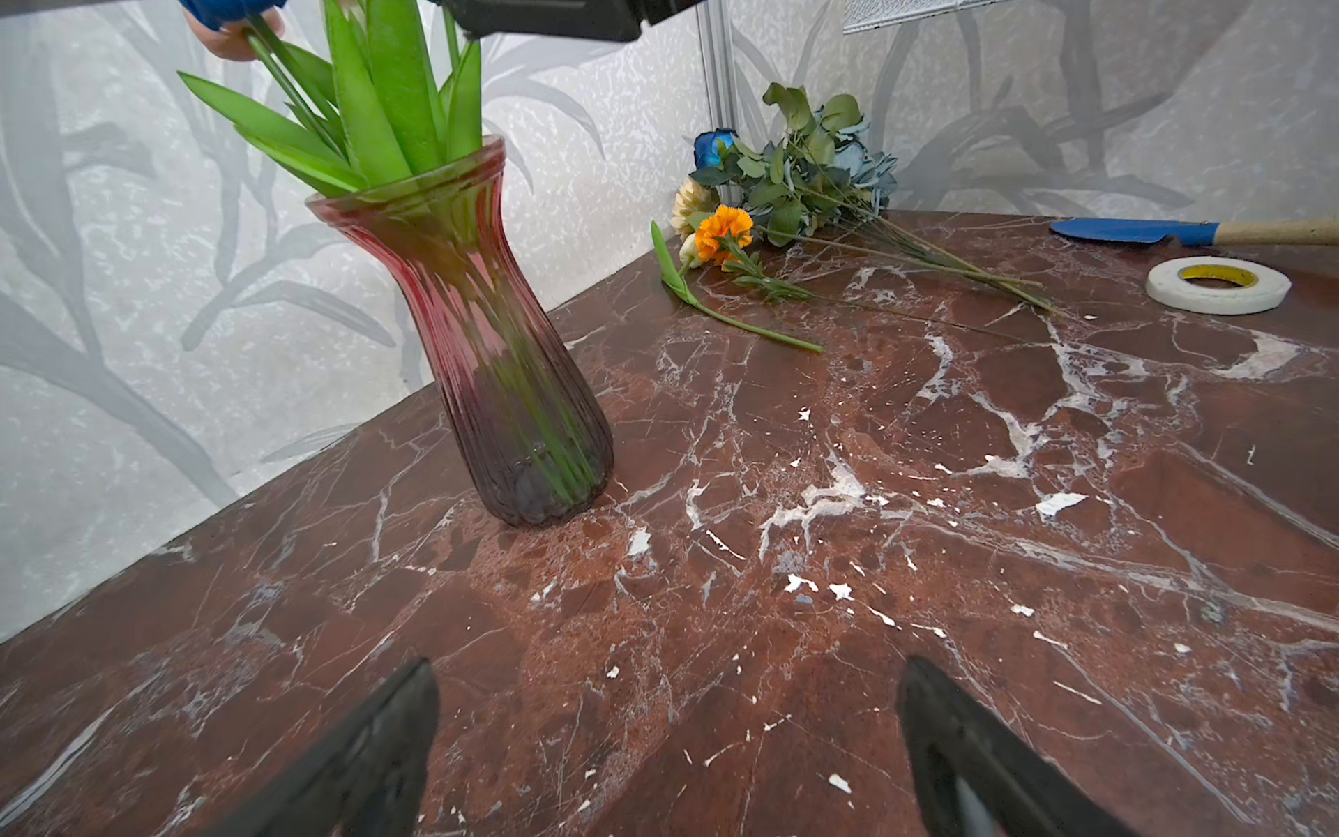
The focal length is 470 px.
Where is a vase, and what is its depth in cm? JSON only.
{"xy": [527, 416], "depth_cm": 29.3}
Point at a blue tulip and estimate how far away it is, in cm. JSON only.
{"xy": [704, 146], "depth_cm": 66.4}
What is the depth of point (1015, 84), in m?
0.530
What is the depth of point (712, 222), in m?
0.578
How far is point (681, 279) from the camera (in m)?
0.572
